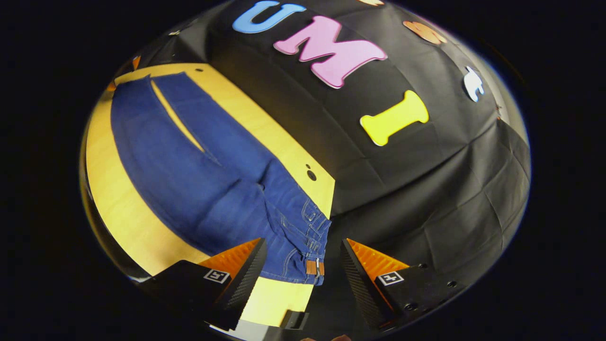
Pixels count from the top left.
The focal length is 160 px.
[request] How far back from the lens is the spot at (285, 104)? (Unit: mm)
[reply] That's 573 millimeters.
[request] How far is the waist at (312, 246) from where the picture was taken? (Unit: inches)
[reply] It's roughly 13.5 inches from the lens.
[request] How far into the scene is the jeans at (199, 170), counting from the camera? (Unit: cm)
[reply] That's 24.8 centimeters.
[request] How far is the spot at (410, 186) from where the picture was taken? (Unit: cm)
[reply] Close to 62.0 centimeters.
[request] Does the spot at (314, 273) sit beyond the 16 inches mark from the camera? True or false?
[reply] false
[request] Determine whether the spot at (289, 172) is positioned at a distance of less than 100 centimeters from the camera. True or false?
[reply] true
